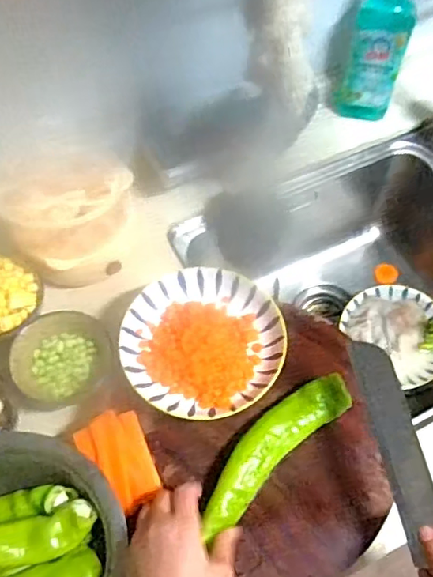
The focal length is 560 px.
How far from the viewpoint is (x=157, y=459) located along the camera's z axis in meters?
0.566

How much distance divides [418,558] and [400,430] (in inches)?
4.35

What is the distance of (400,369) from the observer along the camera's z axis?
2.751 ft

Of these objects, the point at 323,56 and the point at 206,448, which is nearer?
the point at 206,448

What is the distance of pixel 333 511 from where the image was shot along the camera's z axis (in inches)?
21.34

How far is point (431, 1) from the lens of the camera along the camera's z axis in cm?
82.2

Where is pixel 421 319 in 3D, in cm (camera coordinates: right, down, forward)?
(32.2, 4.9, 86.5)

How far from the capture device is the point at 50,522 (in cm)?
52.5

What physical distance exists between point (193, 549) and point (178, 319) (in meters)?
0.250

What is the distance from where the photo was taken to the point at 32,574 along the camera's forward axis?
50.3 centimetres

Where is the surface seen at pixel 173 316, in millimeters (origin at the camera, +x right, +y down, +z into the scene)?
(-47, 32, 627)

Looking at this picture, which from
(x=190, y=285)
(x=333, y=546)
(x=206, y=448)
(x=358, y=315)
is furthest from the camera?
(x=358, y=315)

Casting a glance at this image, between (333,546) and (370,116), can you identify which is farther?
(370,116)

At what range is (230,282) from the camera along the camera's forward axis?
25.20 inches

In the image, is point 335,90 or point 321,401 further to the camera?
point 335,90

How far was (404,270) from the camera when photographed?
0.944 meters

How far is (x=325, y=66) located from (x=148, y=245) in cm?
36.4

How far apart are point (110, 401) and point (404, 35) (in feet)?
1.925

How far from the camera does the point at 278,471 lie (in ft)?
1.835

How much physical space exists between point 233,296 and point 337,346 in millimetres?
130

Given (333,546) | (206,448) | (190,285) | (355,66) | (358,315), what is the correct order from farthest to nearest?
1. (358,315)
2. (355,66)
3. (190,285)
4. (206,448)
5. (333,546)

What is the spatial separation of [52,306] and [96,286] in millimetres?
57

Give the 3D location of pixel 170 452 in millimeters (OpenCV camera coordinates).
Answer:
(-48, 169, 571)
